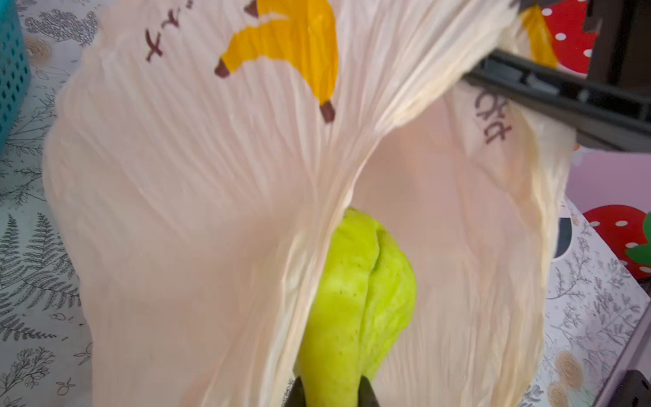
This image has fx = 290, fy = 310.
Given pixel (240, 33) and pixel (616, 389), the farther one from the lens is pixel (616, 389).
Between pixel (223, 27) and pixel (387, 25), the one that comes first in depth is pixel (387, 25).
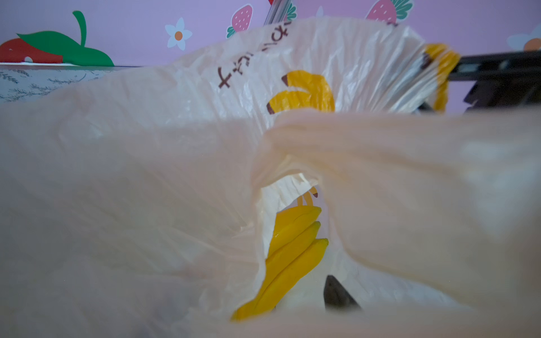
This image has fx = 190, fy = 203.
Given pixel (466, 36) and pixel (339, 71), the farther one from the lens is pixel (466, 36).
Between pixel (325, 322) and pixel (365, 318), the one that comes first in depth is pixel (365, 318).
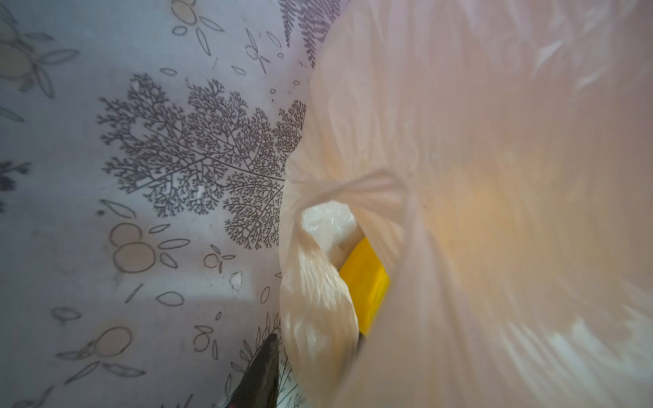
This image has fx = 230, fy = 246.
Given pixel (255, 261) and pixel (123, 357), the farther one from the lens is pixel (255, 261).
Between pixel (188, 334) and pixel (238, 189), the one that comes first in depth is pixel (188, 334).
